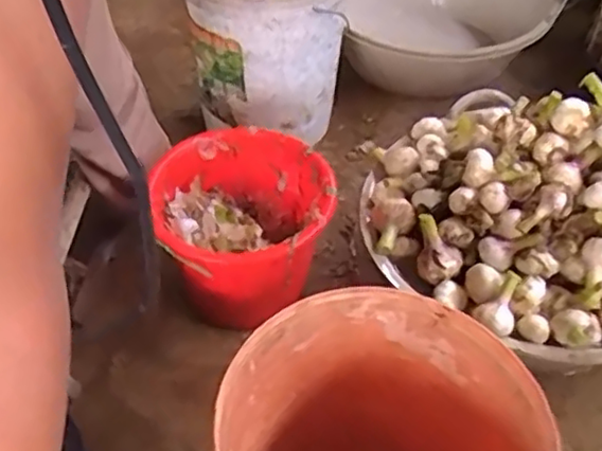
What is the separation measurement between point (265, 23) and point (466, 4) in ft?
2.462

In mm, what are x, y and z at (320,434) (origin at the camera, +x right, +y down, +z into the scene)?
(27, 297, 967)

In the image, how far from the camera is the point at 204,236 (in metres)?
1.055

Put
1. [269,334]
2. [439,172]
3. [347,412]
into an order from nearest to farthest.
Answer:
1. [269,334]
2. [347,412]
3. [439,172]

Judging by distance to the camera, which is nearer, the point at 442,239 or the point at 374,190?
the point at 442,239

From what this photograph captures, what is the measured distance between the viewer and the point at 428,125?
121.6 centimetres

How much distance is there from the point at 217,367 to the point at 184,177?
1.040 ft

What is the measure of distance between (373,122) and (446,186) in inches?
21.32

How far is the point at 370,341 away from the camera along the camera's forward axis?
78.0cm

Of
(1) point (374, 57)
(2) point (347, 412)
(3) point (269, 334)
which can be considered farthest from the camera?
(1) point (374, 57)

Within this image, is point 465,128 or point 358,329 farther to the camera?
point 465,128

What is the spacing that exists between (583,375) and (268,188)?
56.6 centimetres

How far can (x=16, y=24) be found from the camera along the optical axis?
19.7 cm

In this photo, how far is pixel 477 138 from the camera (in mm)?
1042

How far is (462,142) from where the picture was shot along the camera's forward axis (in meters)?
1.096

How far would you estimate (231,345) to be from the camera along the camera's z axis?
1122mm

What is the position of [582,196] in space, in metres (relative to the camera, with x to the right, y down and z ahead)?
(0.378, -0.039, 0.949)

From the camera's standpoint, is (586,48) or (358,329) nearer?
(358,329)

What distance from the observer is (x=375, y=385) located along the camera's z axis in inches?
35.35

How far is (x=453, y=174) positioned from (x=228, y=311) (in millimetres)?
430

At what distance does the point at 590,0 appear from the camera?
1905mm

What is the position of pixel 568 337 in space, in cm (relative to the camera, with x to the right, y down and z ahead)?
(34.6, 14.5, 91.4)

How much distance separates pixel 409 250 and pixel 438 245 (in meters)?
0.079
